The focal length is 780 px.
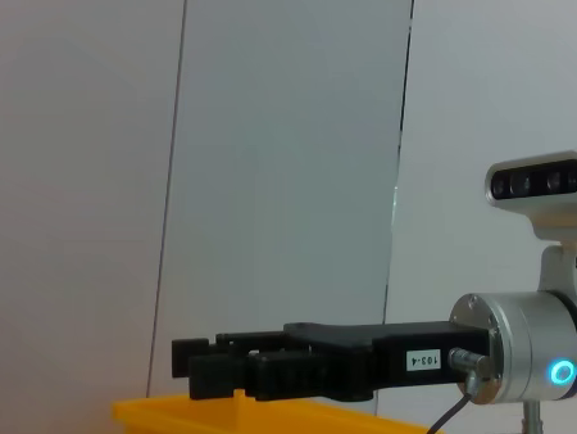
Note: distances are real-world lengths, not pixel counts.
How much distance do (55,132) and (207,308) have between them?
21.3 centimetres

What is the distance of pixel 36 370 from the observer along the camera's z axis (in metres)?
0.53

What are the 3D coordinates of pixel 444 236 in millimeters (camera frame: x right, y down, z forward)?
(187, 24, 936)

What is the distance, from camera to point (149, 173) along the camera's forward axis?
0.61m

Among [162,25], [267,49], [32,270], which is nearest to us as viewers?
[32,270]

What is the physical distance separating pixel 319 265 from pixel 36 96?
1.275ft

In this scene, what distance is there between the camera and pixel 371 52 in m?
0.90

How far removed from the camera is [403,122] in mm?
972

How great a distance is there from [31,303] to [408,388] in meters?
0.55

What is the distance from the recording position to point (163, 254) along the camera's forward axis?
0.63 meters

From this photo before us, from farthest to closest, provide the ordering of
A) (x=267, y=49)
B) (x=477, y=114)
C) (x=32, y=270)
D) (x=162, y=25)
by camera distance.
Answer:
(x=477, y=114)
(x=267, y=49)
(x=162, y=25)
(x=32, y=270)

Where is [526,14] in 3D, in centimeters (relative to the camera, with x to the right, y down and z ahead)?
(27.5, -23.3, 91.1)

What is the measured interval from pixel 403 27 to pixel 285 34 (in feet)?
0.87

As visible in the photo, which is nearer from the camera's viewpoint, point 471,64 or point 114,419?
point 114,419

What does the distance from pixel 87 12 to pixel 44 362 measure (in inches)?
9.59

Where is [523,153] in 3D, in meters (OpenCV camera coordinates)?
(0.270, -0.073, 0.899)

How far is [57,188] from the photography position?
53.7 cm

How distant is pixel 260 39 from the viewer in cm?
72.3

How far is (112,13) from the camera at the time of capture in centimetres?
57.2

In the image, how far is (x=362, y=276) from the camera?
35.93 inches

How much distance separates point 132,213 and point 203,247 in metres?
0.09

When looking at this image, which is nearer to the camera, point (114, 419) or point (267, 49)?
point (114, 419)

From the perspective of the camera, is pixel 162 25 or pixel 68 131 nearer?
pixel 68 131
